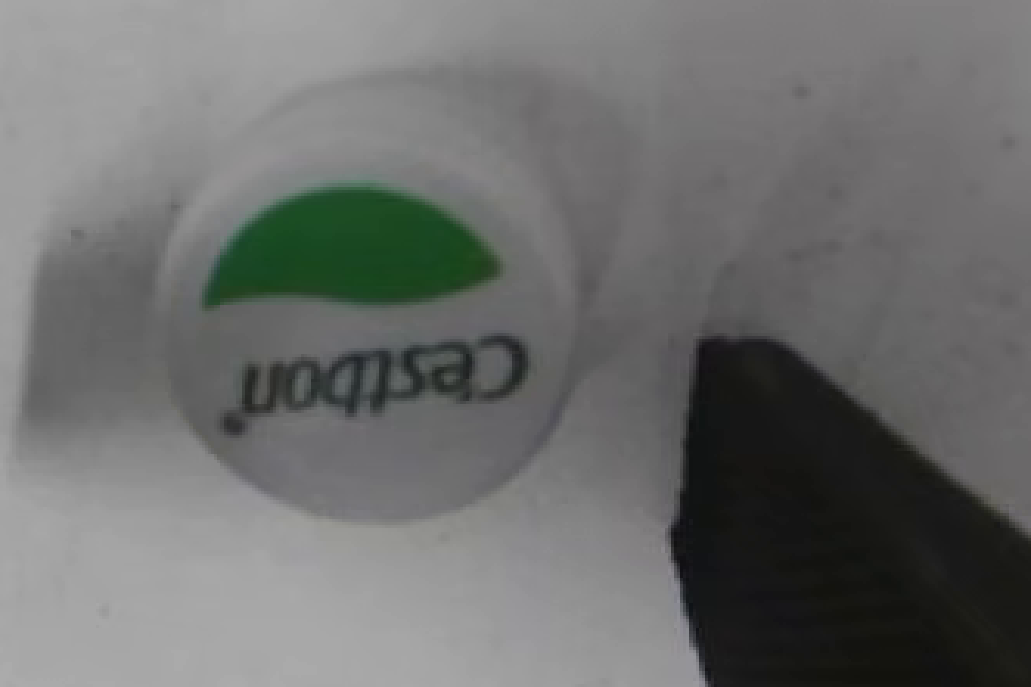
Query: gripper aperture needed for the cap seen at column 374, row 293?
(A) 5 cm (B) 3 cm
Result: (B)
